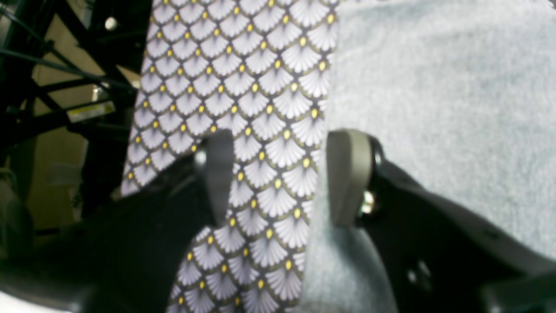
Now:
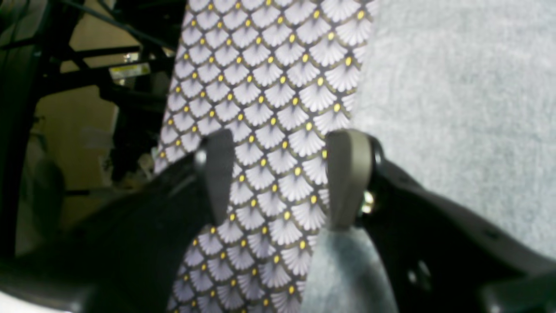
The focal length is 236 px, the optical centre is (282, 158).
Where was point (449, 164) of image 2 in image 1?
hidden
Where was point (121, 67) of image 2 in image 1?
[83, 108]
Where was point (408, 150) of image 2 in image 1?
hidden
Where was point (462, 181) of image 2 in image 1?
hidden
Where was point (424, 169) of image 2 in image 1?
hidden
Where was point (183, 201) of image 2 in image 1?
on the gripper
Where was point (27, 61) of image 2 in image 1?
out of view
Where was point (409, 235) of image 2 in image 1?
on the gripper
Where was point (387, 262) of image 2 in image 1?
on the gripper
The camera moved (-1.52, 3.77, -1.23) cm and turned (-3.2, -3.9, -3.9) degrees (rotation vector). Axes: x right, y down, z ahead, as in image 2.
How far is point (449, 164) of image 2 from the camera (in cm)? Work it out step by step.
In image 1: hidden, so can't triangulate
Depth ≈ 16.0 cm
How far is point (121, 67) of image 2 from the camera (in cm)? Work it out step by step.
In image 1: (83, 108)
Lens distortion: small
Corrected for the turn = (83, 108) rotated by (3.2, 3.9, 3.9) degrees = (110, 85)
Shift in y = 85 - 67 = 18 px
Pixels from centre = 85 - 158 = -73 px
Depth = (focal length * move down - pixels from centre * move ahead) / shift = (236 * 3.77 - (-73) * (-1.23)) / 18 = (889.72 - 89.79) / 18 = 799.93 / 18 = 44.4 cm
